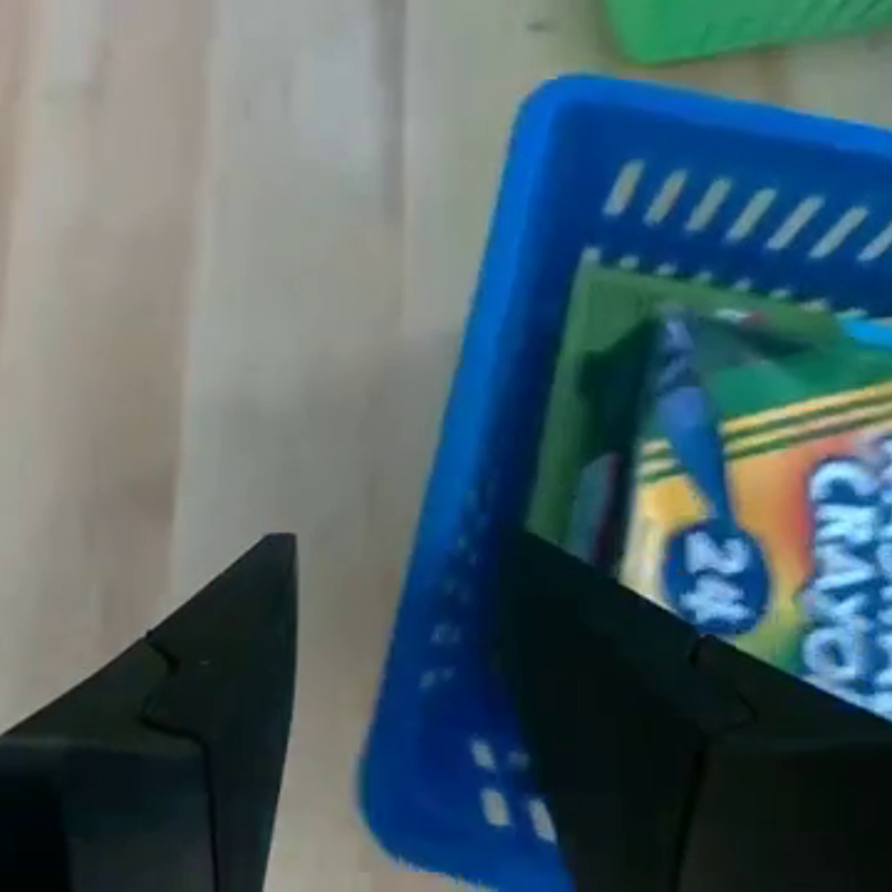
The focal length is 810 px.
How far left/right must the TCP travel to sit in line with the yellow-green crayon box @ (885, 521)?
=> Right by 0.066 metres.
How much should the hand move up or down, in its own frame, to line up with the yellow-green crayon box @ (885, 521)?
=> Up by 0.006 metres.
